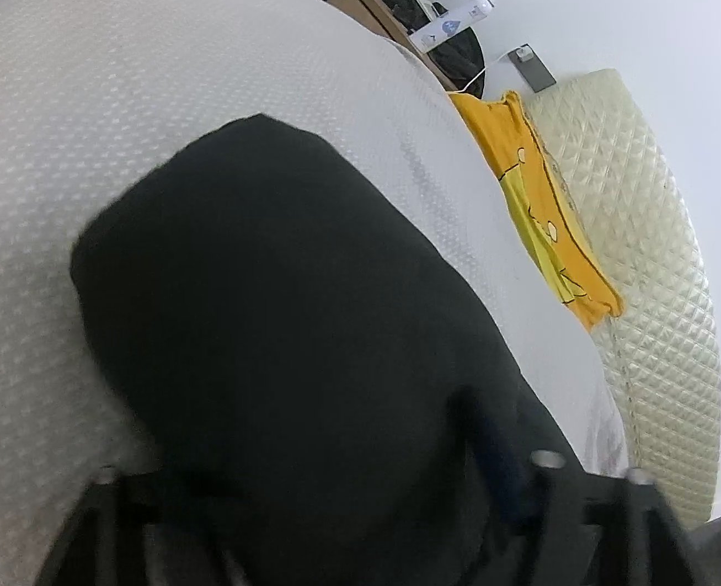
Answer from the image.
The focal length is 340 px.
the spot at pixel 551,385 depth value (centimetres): 30
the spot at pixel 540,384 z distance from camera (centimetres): 29
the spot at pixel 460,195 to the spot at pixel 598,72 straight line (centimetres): 79
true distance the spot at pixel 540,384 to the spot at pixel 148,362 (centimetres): 32
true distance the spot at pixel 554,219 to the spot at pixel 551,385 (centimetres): 49
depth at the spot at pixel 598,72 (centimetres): 60
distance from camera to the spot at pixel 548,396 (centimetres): 29
